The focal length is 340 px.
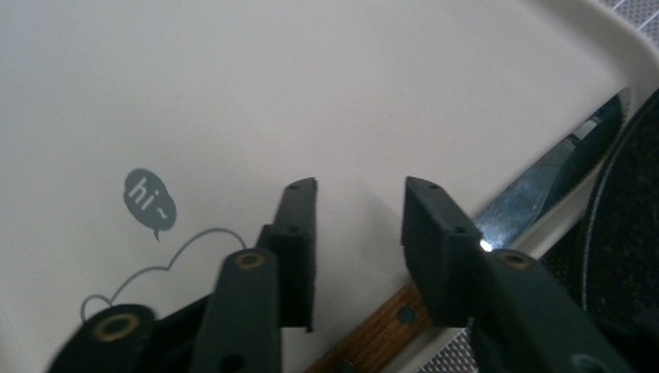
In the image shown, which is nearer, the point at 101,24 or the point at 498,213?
the point at 498,213

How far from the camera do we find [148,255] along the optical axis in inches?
5.48

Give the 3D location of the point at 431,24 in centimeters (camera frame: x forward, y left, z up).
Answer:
(14.5, -4.4, 7.0)

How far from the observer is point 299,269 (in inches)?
2.94

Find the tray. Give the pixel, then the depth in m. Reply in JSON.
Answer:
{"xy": [311, 80], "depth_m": 0.147}

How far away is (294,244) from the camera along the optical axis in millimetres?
74

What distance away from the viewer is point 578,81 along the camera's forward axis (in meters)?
0.132

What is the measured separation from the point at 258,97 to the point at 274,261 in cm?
9.9

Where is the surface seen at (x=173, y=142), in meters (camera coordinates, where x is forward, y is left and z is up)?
(0.149, 0.069, 0.019)

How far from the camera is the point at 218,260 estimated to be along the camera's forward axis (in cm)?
13.5

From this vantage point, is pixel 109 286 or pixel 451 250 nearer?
pixel 451 250

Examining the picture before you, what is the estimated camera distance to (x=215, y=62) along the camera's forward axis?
15.4 cm

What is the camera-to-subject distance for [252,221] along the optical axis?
13.7 centimetres

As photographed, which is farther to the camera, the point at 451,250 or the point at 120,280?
the point at 120,280

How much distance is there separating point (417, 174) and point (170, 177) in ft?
0.341

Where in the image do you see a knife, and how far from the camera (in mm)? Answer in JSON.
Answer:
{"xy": [546, 187], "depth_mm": 122}

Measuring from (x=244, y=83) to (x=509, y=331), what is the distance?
0.136 m

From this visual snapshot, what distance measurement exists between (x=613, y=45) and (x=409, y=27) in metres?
0.077

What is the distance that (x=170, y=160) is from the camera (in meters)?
0.147
